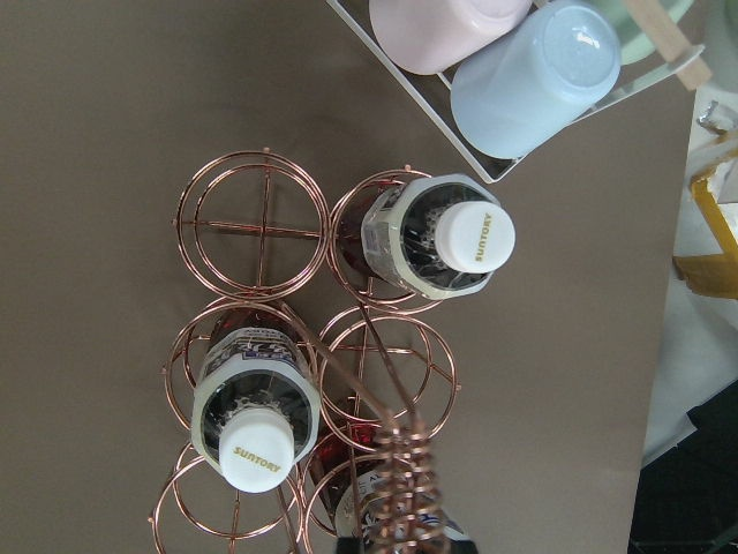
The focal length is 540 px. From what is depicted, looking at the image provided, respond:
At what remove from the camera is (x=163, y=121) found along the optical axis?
410mm

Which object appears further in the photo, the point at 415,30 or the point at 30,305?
the point at 30,305

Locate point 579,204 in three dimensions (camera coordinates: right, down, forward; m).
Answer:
(0.178, -0.064, 0.456)

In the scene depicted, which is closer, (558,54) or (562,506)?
(558,54)

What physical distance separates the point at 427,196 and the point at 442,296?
49 mm

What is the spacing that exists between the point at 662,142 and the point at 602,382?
214 mm

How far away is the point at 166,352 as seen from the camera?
41.9cm

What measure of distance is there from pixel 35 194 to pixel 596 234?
0.450m

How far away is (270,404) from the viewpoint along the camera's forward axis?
0.247 metres

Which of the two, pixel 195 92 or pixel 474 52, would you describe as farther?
pixel 195 92

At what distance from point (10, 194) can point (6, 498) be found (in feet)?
0.762

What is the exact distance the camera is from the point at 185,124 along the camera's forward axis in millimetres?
412

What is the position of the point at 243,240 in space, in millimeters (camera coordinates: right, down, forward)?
(-99, -31, 423)

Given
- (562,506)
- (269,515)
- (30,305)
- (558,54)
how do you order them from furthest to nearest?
(562,506) > (269,515) > (30,305) > (558,54)

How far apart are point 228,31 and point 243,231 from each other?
0.153m

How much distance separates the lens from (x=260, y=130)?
419 mm

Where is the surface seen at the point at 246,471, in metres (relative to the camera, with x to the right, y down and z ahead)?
(-0.050, 0.078, 0.219)

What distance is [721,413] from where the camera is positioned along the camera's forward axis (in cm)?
56.9

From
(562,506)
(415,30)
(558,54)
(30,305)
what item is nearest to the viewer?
(558,54)

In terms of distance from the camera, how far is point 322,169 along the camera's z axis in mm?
427

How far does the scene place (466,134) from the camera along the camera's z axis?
0.349 metres

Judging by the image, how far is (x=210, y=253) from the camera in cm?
42.0

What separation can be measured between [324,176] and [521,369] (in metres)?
0.232
